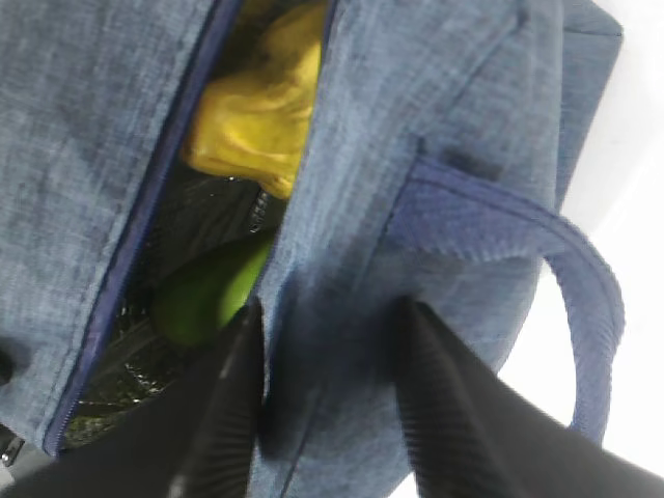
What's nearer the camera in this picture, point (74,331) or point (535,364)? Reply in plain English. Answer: point (74,331)
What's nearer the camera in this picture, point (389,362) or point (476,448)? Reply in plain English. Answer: point (476,448)
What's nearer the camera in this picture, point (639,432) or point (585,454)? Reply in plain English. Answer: point (585,454)
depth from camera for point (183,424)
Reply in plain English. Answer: 0.072 m or so.
